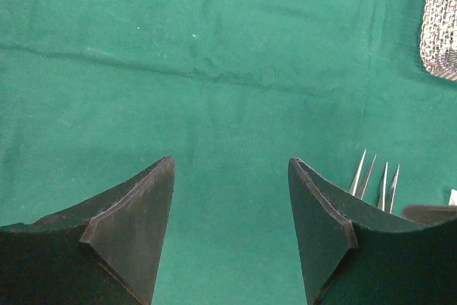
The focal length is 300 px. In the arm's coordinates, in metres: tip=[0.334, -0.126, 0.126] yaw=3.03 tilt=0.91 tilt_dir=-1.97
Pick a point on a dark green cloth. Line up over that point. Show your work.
Dark green cloth: at (234, 59)
Where the gripper would land: (192, 147)
Gap right in the image ≈ 0.037 m
Gap up in the image ≈ 0.076 m
Image right, in the arm's axes = (cos(yaw), sin(yaw)) = (cos(3.03), sin(3.03)) = (-0.994, 0.111)
Image up, in the arm's axes = (-sin(yaw), cos(yaw)) = (-0.111, -0.994)
Move = gap right × image right + gap up × image up = 0.037 × (-0.994, 0.111) + 0.076 × (-0.111, -0.994) = (-0.045, -0.071) m
Target = tip + move = (0.334, -0.126) + (-0.045, -0.071) = (0.289, -0.197) m
Length of the move = √((-0.045)² + (-0.071)²) = 0.084 m
Already lined up (within 0.02 m)? 0.084 ≥ 0.02, so no
